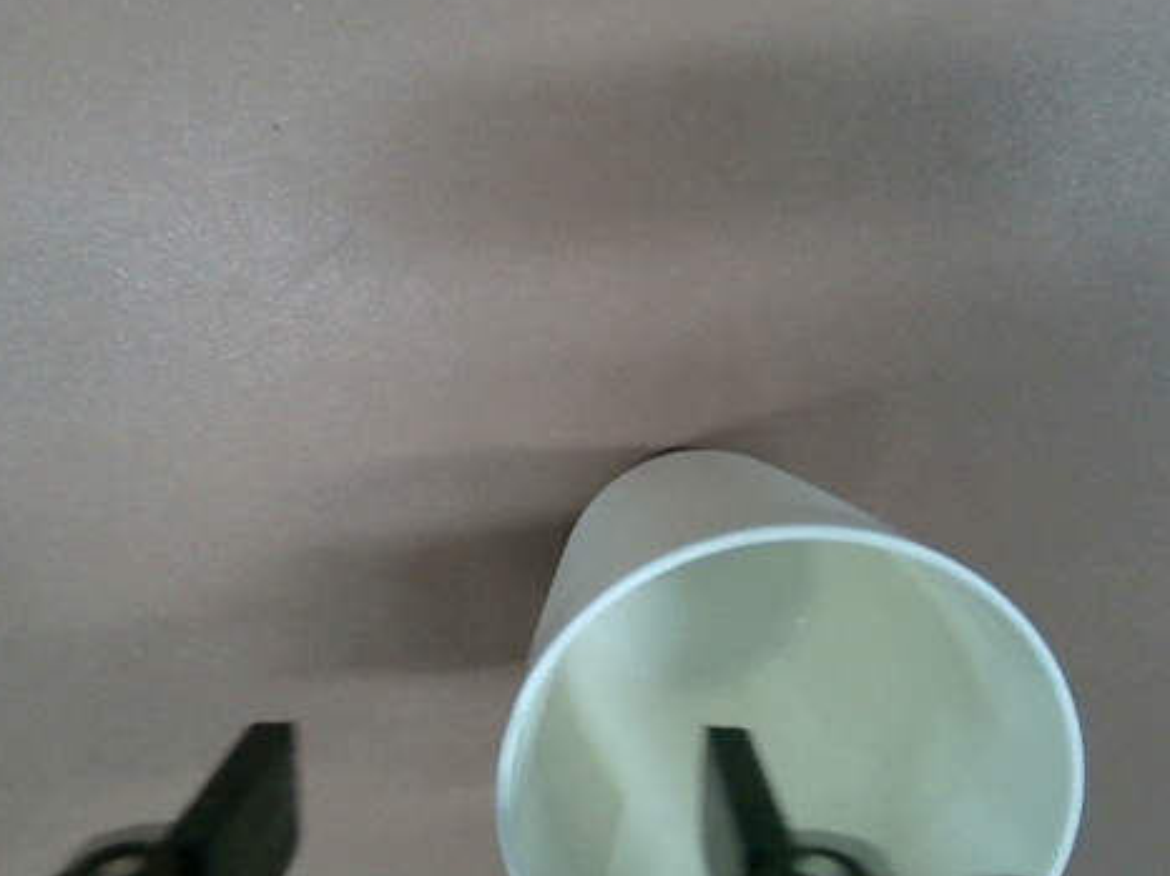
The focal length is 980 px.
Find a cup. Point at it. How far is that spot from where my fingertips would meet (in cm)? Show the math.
Where the fingertips would meet: pixel (496, 800), depth ≈ 16.4 cm
Cup: pixel (726, 596), depth ≈ 20.8 cm
Forward = object depth − fingertip depth = 20.8 − 16.4 = 4.4 cm
Right of the fingertips ≈ 4.6 cm
Down from the fingertips ≈ -2.7 cm
Total distance = √(forward² + right² + down²) = √(4.4² + 4.6² + (-2.7)²) = 6.9 cm
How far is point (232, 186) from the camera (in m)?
0.188
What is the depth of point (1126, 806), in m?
0.222
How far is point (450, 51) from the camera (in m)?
0.184
